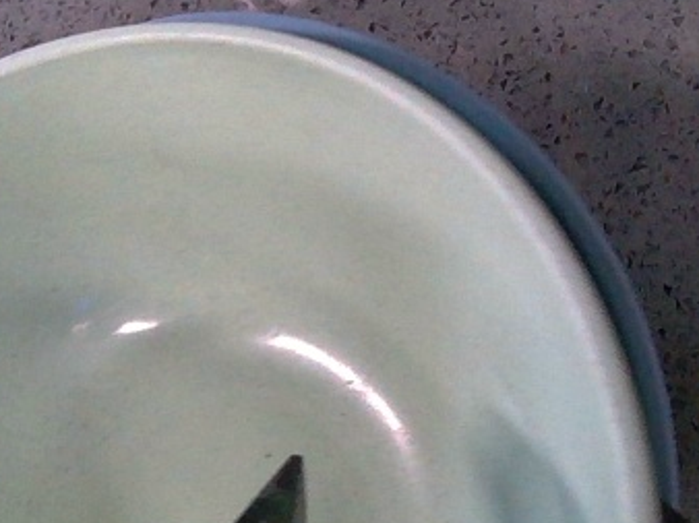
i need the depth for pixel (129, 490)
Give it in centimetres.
It's about 14.7 cm away.
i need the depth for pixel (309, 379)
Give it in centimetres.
It's about 14.4 cm away.
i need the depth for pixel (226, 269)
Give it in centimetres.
It's about 14.0 cm away.
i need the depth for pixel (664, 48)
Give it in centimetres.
It's about 17.1 cm away.
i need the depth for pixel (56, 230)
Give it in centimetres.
It's about 13.3 cm away.
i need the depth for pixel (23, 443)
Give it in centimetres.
It's about 14.5 cm away.
